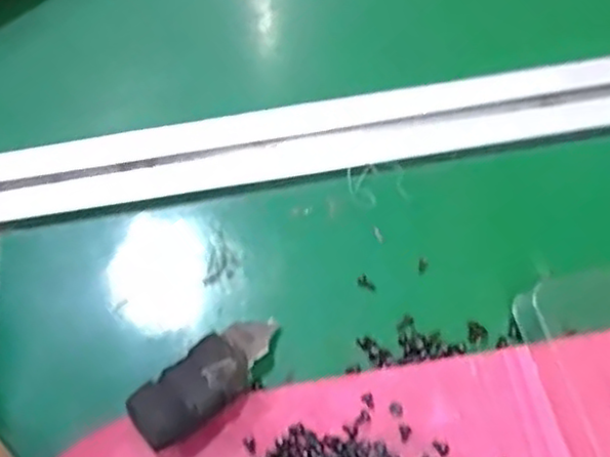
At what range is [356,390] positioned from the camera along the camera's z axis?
1.036 feet

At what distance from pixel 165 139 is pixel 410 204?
130 millimetres

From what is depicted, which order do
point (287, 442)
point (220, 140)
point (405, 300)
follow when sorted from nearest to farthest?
point (287, 442)
point (405, 300)
point (220, 140)

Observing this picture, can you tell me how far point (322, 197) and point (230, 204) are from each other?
0.05 metres

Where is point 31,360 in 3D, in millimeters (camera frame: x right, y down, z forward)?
(-127, 61, 333)

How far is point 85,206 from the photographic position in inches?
14.36

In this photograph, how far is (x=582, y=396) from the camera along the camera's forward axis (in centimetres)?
31.5

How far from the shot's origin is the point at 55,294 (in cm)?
34.6

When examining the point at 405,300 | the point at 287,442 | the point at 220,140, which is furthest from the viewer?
the point at 220,140

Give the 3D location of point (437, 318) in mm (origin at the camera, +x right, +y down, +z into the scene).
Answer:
(58, 40, 338)

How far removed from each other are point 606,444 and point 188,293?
0.607ft

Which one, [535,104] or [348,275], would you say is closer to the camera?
[348,275]

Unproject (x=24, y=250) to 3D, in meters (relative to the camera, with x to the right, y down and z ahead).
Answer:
(-0.140, 0.011, 0.353)

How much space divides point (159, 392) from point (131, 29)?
364 millimetres

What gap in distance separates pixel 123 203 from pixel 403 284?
5.64 inches

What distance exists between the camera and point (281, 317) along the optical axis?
1.113 feet

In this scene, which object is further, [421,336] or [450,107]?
[450,107]

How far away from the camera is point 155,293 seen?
13.58 inches

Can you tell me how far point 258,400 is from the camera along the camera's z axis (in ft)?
1.03

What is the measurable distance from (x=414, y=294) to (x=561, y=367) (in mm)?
66

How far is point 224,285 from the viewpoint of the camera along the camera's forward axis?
346 millimetres

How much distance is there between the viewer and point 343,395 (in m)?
0.32

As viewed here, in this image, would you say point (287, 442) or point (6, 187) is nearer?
point (287, 442)
